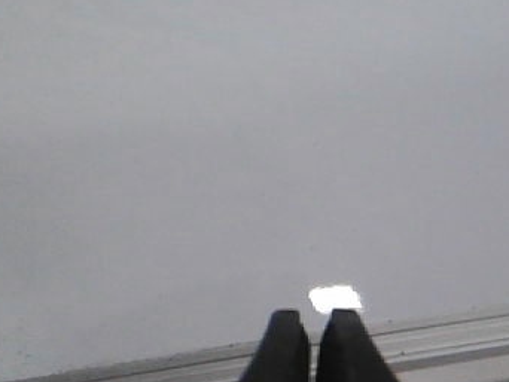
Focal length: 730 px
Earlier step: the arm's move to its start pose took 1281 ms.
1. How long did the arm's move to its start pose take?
It took 1281 ms.
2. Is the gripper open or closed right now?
The gripper looks closed or nearly closed, with only a thin gap between its dark fingers.
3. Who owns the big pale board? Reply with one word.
Unknown
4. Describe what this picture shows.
A large, plain, pale grey-white board fills most of the view, with a metallic-looking edge along the bottom, a small bright white patch low on it, and two dark gripper fingers in front.
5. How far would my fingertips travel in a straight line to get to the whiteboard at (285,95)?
Roughly 7.6 cm.
